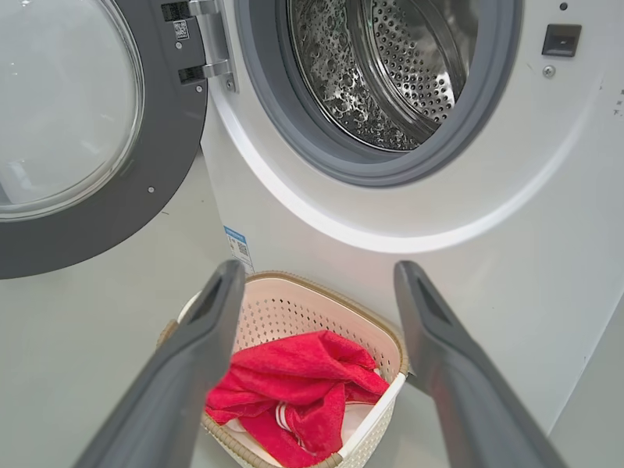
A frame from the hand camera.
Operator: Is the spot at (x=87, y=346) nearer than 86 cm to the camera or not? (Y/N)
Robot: Y.
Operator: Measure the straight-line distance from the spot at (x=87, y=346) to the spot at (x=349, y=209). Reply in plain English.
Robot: The spot at (x=349, y=209) lies at a distance from the spot at (x=87, y=346) of about 54.7 cm.
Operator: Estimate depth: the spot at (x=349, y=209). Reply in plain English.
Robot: The z-distance from the camera to the spot at (x=349, y=209) is 47.9 cm.
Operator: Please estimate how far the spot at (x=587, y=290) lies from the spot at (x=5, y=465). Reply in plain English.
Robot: The real-world distance between the spot at (x=587, y=290) and the spot at (x=5, y=465) is approximately 72.4 cm.
